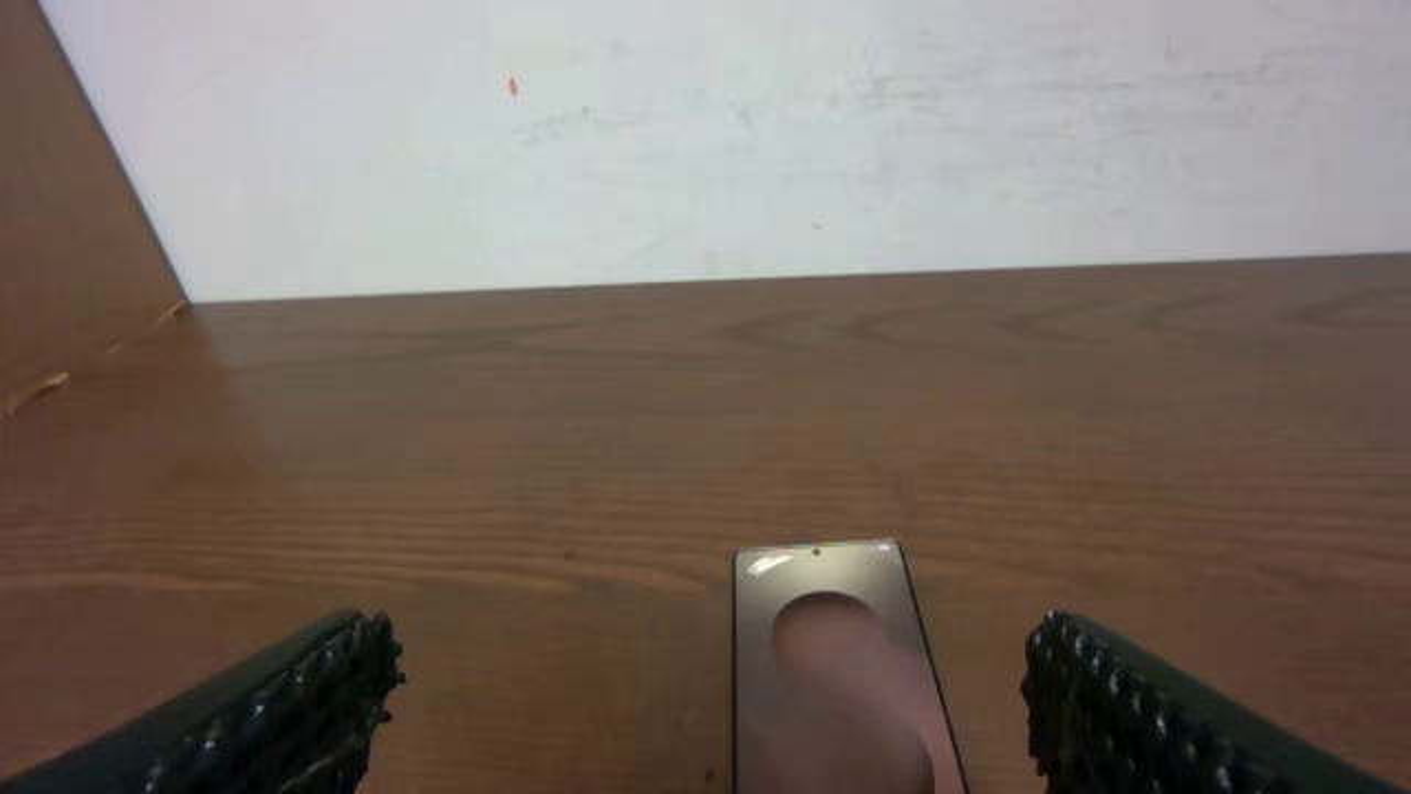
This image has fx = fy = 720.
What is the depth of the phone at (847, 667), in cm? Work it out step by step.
Physical span: about 7.6 cm
Edges: (736, 669), (932, 666)
Span in pixels = sqrt((932 - 736)^2 + (669 - 666)^2) = 196 px
Depth = focal length * physical span / span in pixels = 720 * 7.6 / 196 = 27.9 cm
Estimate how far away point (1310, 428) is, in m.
0.379
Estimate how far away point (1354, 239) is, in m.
0.575
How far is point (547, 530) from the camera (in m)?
0.361
